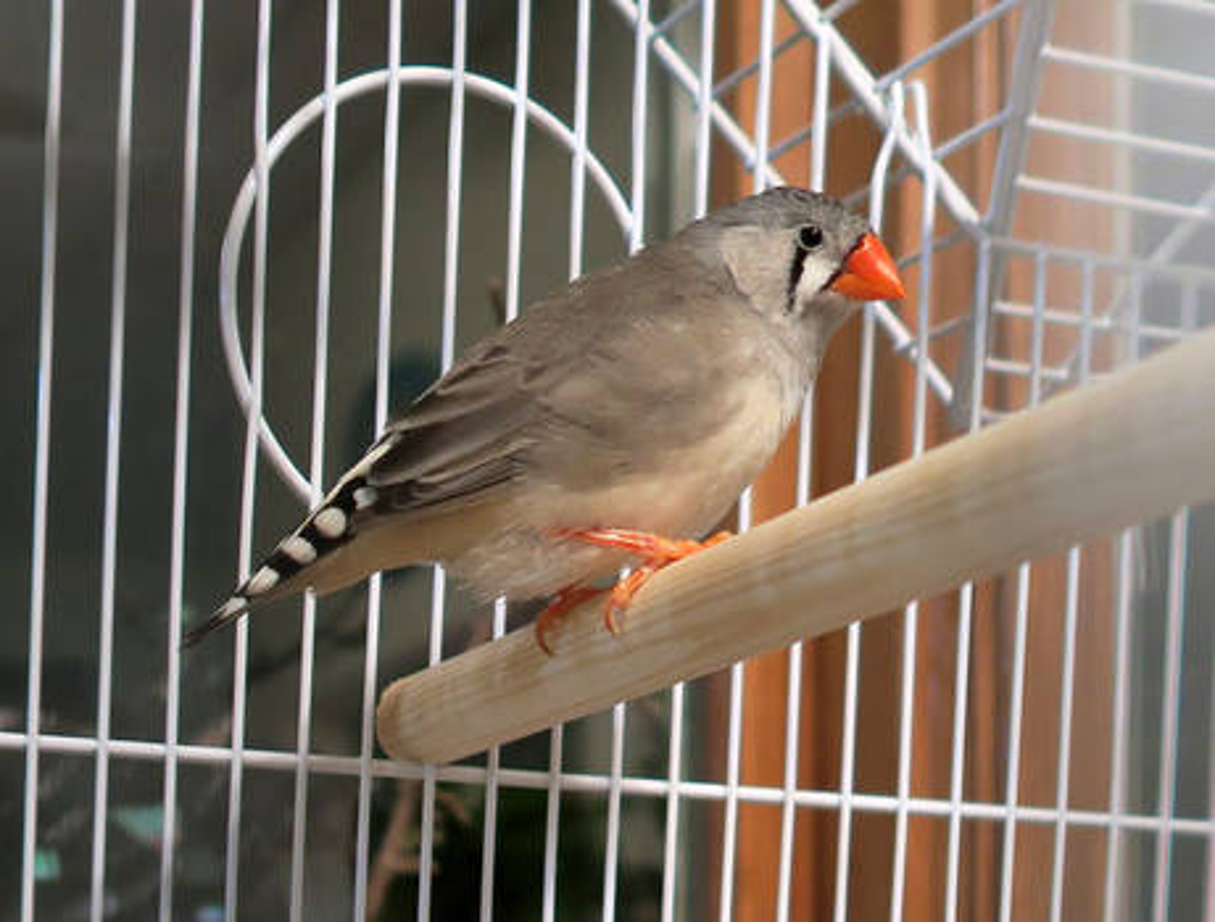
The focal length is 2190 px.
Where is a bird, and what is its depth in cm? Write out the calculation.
Pixel: (596, 420)
Edges: (185, 641), (876, 241)
Size in pixels = √((876 − 185)² + (641 − 241)²) = 798 px
Real size ≈ 10.0 cm
Distance = focal length × real size / size in pixels = 2190 × 10.0 / 798 = 27.4 cm
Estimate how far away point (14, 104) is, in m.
0.378
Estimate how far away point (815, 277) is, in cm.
29.9
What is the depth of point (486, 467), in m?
0.271
